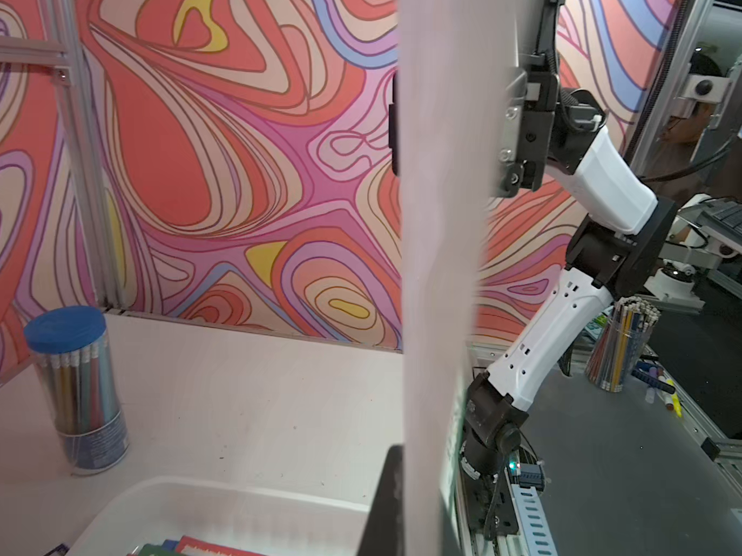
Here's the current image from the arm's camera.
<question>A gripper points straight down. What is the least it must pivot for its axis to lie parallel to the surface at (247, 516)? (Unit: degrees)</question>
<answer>9</answer>
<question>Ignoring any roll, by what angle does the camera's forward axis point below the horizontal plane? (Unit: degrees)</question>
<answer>28</answer>
